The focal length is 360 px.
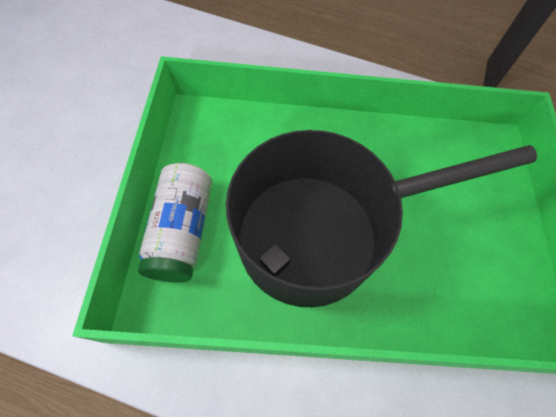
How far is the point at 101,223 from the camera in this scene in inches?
20.68

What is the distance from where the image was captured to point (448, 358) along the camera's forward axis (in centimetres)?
37.9

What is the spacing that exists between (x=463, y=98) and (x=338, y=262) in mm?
333

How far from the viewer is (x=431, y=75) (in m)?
1.49

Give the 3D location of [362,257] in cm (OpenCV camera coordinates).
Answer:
(11.7, 6.8, 49.7)

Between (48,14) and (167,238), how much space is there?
55.7cm

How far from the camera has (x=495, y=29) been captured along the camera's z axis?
1.62 meters

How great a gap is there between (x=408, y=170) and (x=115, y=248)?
1.409ft

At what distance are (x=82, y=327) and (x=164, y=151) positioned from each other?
0.915ft

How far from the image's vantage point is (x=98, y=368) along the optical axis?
0.45 metres

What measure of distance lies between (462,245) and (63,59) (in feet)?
2.37

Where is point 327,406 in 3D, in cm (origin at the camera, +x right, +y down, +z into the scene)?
(5.9, 23.3, 42.7)

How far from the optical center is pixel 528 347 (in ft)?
1.48

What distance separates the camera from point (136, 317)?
46.8 cm

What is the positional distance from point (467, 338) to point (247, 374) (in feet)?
0.93

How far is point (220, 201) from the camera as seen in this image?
21.15 inches

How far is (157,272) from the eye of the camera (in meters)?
0.44

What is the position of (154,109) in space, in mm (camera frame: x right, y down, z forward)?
(-176, -142, 536)
